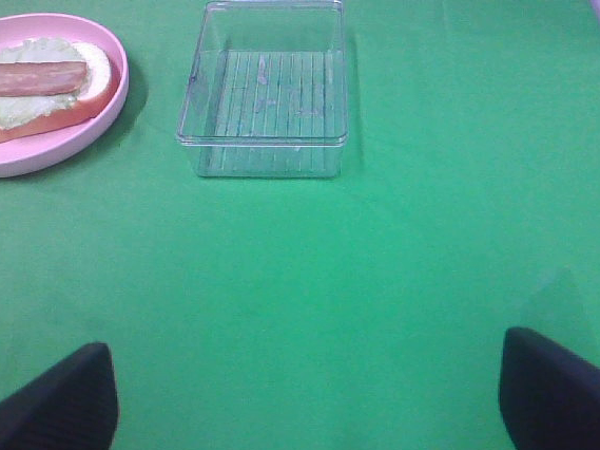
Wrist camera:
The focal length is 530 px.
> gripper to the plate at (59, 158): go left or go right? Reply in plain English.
Left, I think.
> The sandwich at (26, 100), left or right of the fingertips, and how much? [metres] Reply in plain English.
It's 0.23 m to the left.
